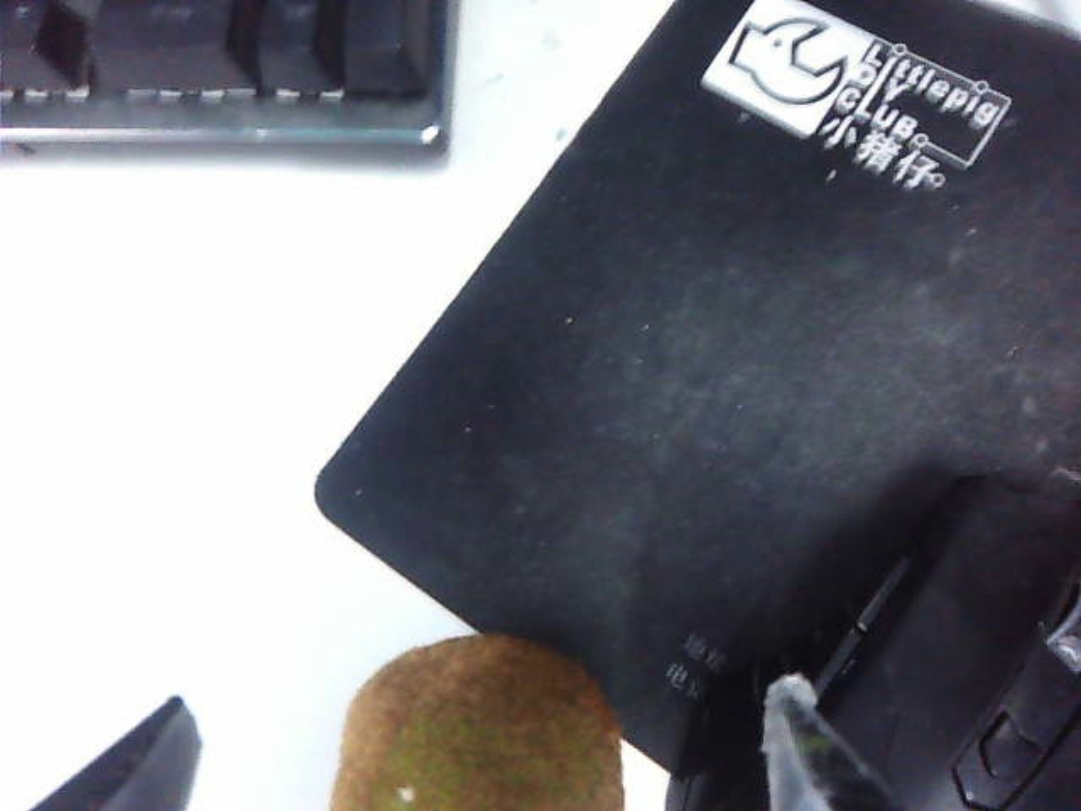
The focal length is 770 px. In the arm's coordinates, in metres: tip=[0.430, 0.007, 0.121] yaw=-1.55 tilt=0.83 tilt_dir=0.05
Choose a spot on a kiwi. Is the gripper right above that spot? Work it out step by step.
Kiwi: pixel (477, 725)
Spot straight below the gripper: (512, 677)
Error right in the picture ≈ -0.006 m
Error up in the picture ≈ -0.007 m
Picture right, in the arm's axes = (cos(yaw), sin(yaw)) = (cos(-1.55), sin(-1.55)) = (0.021, -1.000)
Picture up, in the arm's axes = (-sin(yaw), cos(yaw)) = (1.000, 0.021)
Move = error right * picture right + error up * picture up = -0.006 * (0.021, -1.000) + (-0.007) * (1.000, 0.021) = (-0.007, 0.006) m
Goal = tip + move = (0.430, 0.007) + (-0.007, 0.006) = (0.423, 0.013) m
Length of the move = sqrt((-0.007)^2 + 0.006^2) = 0.009 m
Lined up (within 0.02 m)? 0.009 < 0.02, so yes
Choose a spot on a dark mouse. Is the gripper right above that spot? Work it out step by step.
Dark mouse: pixel (965, 676)
Spot straight below the gripper: (512, 677)
Error right in the picture ≈ 0.084 m
Error up in the picture ≈ 0.002 m
Picture right, in the arm's axes = (cos(yaw), sin(yaw)) = (cos(-1.55), sin(-1.55)) = (0.021, -1.000)
Picture up, in the arm's axes = (-sin(yaw), cos(yaw)) = (1.000, 0.021)
Move = error right * picture right + error up * picture up = 0.084 * (0.021, -1.000) + 0.002 * (1.000, 0.021) = (0.004, -0.084) m
Goal = tip + move = (0.430, 0.007) + (0.004, -0.084) = (0.434, -0.077) m
Length of the move = sqrt(0.004^2 + (-0.084)^2) = 0.084 m
Lined up (within 0.02 m)? 0.084 >= 0.02, so no
